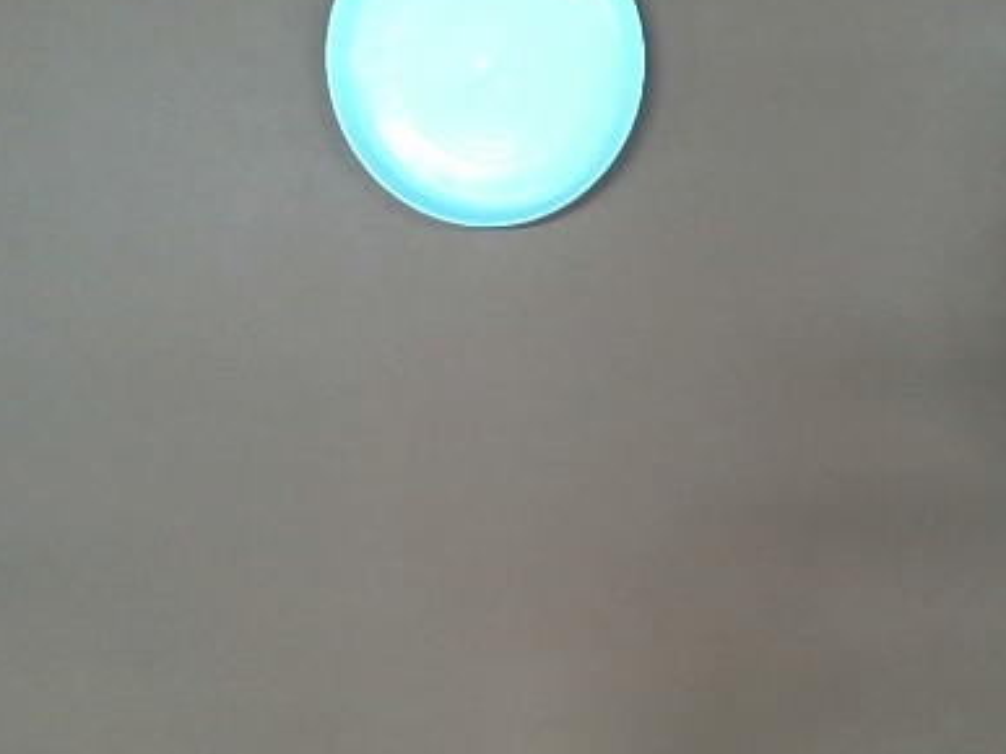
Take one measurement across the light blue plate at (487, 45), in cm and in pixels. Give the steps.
Real size ≈ 18.5 cm
Edge pixels: (326, 58), (643, 58)
Apparent size = 643 − 326 = 317 px
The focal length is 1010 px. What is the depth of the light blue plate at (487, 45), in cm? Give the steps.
Distance = focal length × real size / apparent size = 1010 × 18.5 / 317 = 58.9 cm
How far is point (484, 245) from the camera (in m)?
0.62
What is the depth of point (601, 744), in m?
0.69
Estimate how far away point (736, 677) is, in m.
0.68
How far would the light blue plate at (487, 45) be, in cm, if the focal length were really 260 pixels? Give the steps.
Distance = focal length × real size / apparent size = 260 × 18.5 / 317 = 15.2 cm
